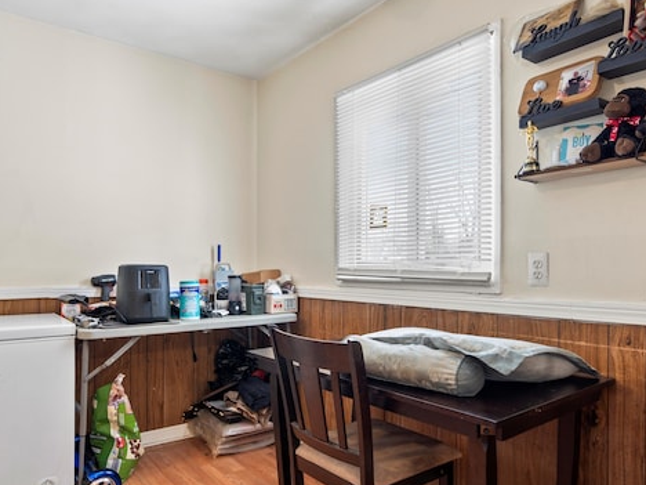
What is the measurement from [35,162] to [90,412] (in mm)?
1454

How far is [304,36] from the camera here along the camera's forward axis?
2.89 meters

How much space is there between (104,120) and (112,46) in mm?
469

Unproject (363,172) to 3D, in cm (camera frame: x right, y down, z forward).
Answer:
(22, -39, 263)

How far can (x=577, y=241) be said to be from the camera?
173cm

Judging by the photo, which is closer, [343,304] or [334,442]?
[334,442]

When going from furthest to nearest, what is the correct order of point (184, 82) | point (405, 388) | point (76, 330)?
point (184, 82), point (76, 330), point (405, 388)

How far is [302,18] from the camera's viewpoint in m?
2.67

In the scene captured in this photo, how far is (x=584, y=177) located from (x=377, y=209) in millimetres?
1031

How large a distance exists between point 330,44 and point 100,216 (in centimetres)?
172

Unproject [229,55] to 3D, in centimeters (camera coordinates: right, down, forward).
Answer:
(-62, -123, 311)

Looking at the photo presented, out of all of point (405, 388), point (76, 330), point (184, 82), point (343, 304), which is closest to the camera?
point (405, 388)

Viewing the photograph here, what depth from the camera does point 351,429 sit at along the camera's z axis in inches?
73.3

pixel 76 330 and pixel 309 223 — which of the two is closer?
pixel 76 330

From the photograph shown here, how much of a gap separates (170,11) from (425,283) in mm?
1978

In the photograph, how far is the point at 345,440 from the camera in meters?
1.50

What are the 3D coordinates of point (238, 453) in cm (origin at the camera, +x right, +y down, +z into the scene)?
(-51, 126, 273)

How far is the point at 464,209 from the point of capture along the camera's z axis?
6.89ft

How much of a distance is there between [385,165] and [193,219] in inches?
55.1

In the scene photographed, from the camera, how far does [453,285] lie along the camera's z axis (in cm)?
212

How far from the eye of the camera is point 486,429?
1.23 meters

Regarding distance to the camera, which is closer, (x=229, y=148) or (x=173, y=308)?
(x=173, y=308)

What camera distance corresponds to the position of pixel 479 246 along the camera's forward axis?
6.69 ft
